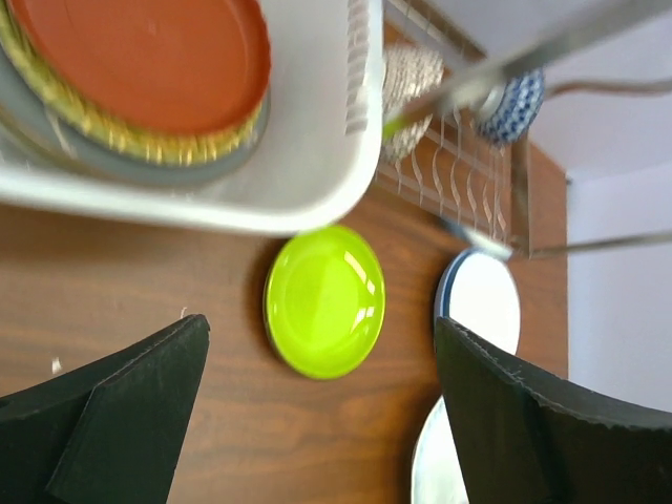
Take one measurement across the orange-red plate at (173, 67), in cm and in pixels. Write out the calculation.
True span ≈ 15.4 cm
Edges: (51, 67), (269, 67)
Span in pixels = 269 - 51 = 218 px
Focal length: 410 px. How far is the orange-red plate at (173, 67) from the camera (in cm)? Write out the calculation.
Depth = focal length · true span / span in pixels = 410 · 15.4 / 218 = 29.0 cm
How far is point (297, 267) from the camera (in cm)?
40.0
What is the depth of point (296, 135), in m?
0.331
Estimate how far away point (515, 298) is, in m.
0.620
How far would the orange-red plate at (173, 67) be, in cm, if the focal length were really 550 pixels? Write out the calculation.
Depth = focal length · true span / span in pixels = 550 · 15.4 / 218 = 38.9 cm
